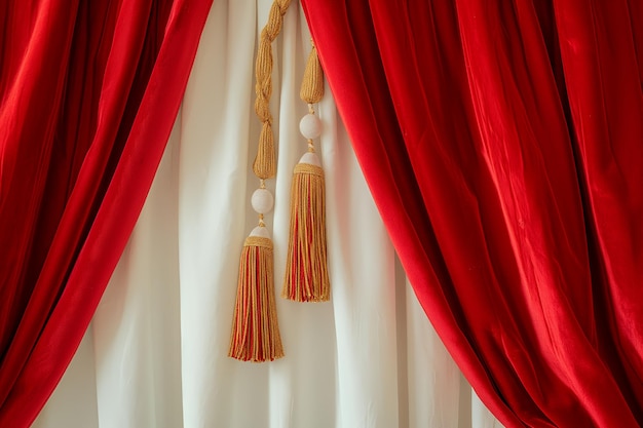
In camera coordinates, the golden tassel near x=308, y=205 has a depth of 43.9 inches.
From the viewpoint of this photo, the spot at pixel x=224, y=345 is 44.5 inches away.
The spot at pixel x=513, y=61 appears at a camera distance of 43.5 inches.
